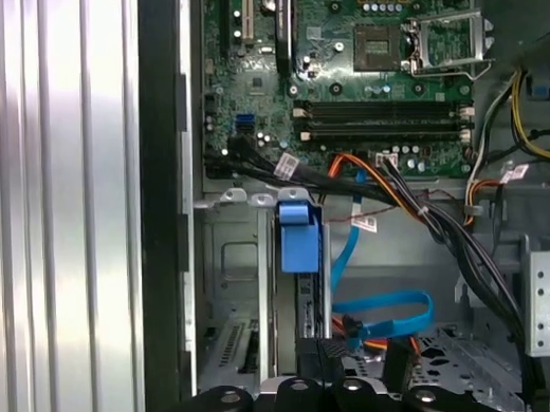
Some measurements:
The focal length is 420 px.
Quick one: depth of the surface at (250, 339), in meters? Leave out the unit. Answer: 0.342
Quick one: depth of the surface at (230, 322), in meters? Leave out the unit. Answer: 0.390
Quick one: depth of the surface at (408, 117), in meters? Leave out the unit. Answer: 0.367
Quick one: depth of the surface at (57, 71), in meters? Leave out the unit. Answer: 0.401
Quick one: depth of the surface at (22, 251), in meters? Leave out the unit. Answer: 0.406
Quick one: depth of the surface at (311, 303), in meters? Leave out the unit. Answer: 0.244
